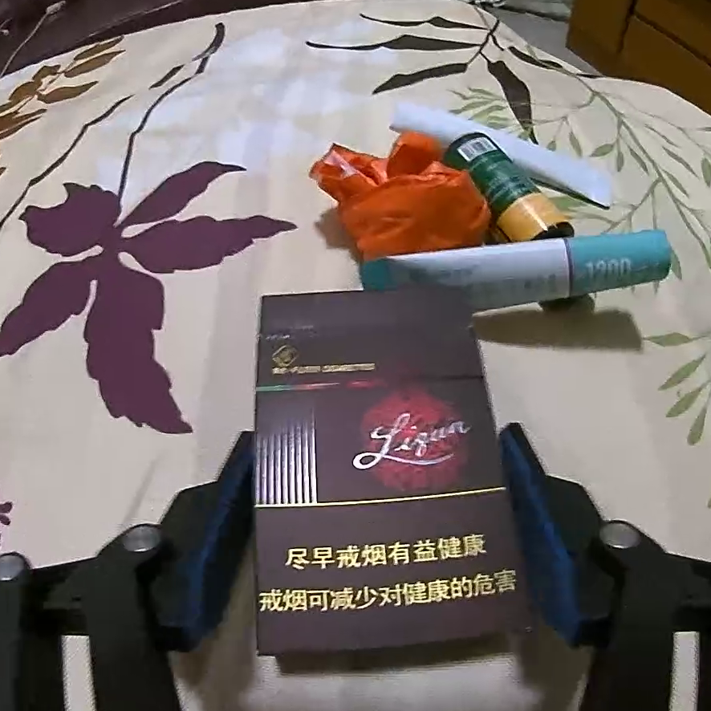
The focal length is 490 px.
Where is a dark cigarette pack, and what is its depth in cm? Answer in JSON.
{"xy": [382, 501], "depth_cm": 9.4}
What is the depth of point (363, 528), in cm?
9.1
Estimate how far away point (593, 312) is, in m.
0.151
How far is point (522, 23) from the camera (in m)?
1.757
